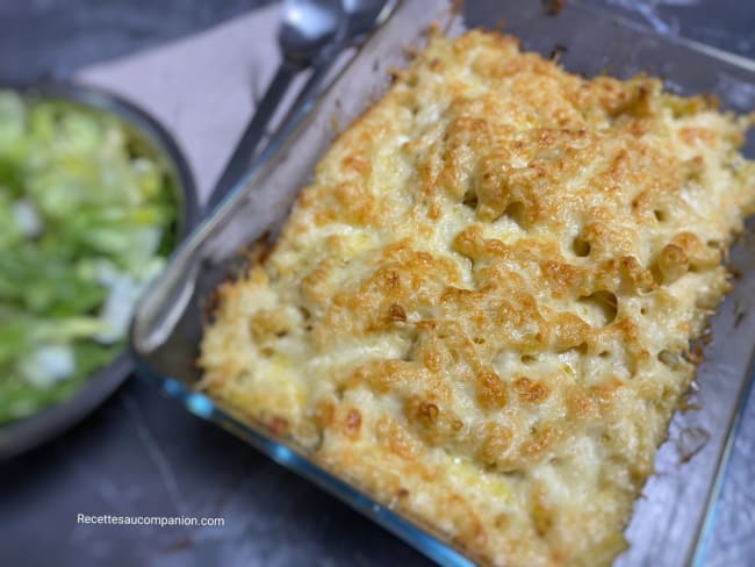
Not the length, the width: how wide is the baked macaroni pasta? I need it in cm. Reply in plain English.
About 20.8 centimetres across.
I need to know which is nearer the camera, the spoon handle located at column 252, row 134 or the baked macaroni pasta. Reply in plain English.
The nearer one is the baked macaroni pasta.
